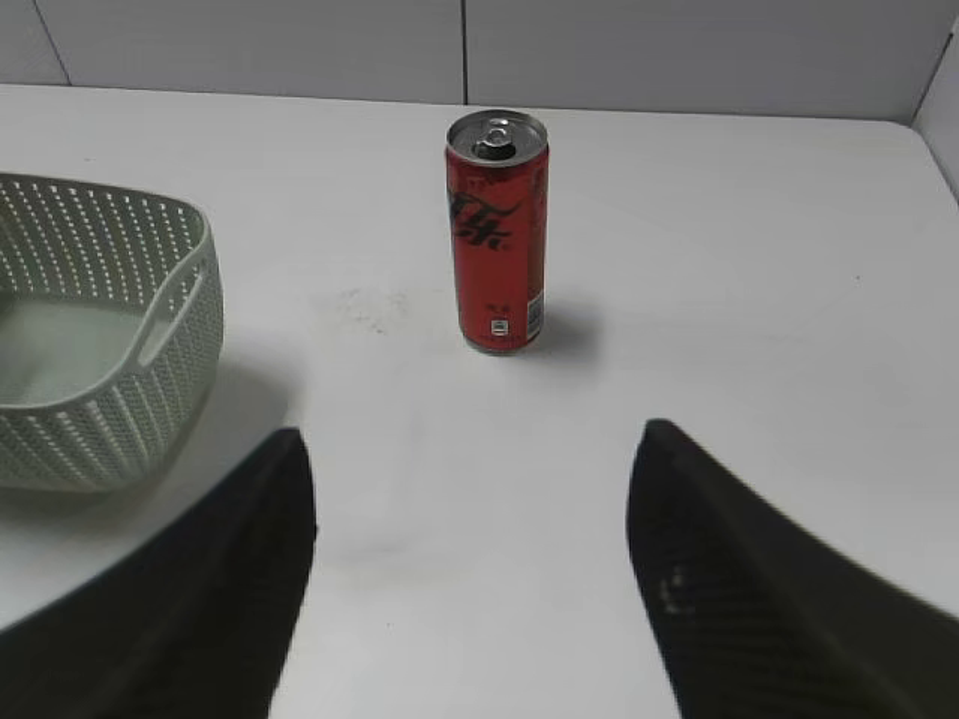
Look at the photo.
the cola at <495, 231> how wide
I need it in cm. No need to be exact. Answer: ~5 cm
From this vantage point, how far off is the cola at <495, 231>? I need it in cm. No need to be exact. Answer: ~39 cm
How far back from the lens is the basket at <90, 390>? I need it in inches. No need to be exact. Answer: ~12 in
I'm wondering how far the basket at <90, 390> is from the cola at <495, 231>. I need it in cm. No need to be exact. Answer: ~20 cm
